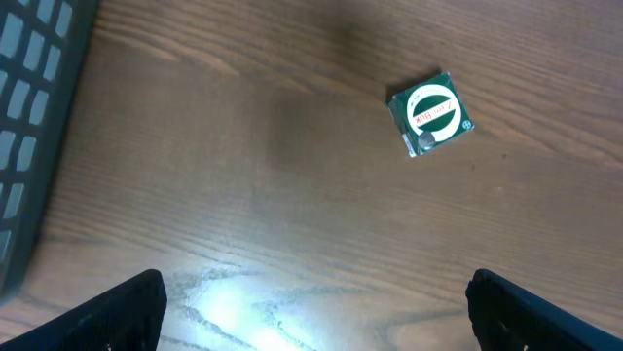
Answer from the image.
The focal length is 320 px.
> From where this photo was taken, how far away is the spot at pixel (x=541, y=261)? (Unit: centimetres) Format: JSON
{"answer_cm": 33.5}
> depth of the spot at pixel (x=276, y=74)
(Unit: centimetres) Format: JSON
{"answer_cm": 31.7}
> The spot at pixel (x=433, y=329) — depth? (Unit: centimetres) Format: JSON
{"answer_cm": 31.7}
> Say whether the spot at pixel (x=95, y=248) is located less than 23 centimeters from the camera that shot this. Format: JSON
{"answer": false}
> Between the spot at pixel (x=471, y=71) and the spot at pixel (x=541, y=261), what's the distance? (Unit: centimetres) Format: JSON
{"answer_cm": 21.7}
